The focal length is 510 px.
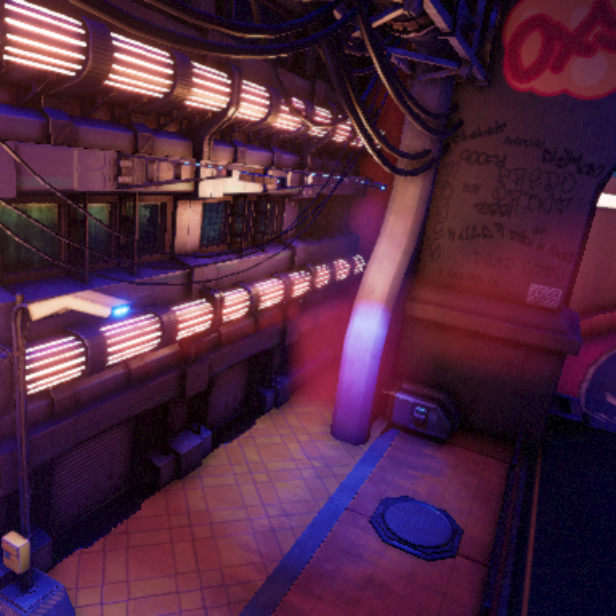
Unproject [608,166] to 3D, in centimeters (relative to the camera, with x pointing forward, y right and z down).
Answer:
(1472, 847, -398)

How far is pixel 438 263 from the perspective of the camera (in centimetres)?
1726

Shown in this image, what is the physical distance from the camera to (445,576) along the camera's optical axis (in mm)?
10759

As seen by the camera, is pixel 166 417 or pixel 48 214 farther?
pixel 166 417

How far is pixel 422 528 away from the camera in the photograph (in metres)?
12.0

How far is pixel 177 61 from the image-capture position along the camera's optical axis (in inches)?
344

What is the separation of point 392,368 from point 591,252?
18335 mm

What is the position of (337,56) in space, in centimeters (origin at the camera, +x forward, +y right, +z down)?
(855, 48, -412)

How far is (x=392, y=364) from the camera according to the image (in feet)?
57.3

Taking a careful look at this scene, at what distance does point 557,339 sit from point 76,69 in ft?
46.5

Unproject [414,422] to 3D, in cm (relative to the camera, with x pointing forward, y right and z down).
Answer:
(1631, 338, 366)

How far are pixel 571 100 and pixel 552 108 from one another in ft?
1.66

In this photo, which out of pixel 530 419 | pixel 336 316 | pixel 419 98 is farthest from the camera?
pixel 336 316

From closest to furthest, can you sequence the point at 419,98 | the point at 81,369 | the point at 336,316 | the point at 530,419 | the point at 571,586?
1. the point at 81,369
2. the point at 571,586
3. the point at 419,98
4. the point at 530,419
5. the point at 336,316

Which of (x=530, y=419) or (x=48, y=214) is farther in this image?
(x=530, y=419)

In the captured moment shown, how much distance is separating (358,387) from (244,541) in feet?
18.5

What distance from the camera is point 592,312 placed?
3266cm

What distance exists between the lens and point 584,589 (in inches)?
442

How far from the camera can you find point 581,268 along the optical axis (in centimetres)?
2881

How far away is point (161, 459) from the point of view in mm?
12239

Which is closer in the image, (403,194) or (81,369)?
(81,369)

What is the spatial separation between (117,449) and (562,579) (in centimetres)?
1033

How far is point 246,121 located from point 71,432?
24.5 feet
